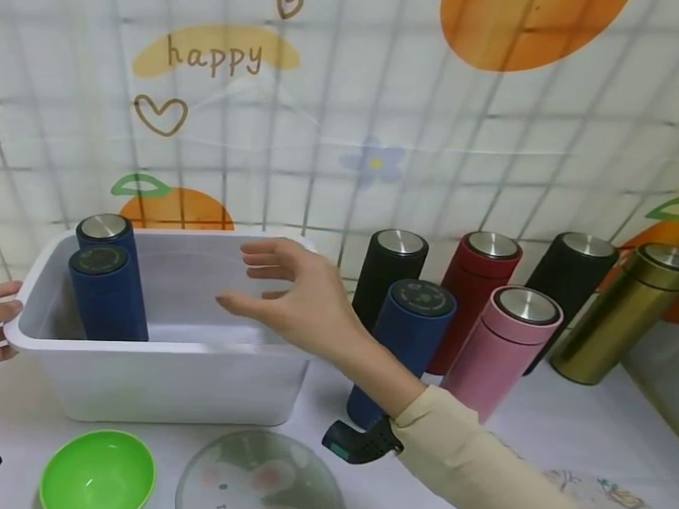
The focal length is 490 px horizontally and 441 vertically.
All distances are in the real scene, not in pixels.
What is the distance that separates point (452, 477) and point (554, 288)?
368mm

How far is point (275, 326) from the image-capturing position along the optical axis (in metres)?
0.38

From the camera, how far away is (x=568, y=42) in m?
0.51

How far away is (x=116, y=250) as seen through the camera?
0.46 m

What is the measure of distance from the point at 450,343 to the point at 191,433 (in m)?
0.34

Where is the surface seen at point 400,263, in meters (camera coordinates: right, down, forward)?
(0.065, 0.012, 0.587)

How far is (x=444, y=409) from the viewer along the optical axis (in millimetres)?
366

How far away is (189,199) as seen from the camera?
577 millimetres

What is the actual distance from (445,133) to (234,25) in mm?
247

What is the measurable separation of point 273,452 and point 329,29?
495 mm

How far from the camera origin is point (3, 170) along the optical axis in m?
0.49

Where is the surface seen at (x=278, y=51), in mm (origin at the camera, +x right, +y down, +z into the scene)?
(-60, -217, 475)

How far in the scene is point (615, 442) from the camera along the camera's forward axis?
672 mm

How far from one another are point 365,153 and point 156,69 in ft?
0.79

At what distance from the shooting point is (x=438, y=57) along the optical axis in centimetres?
49.4

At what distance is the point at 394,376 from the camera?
37.8 centimetres

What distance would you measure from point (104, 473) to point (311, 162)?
0.43 m

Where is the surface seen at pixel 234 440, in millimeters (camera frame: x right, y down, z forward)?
(-120, 243, 549)
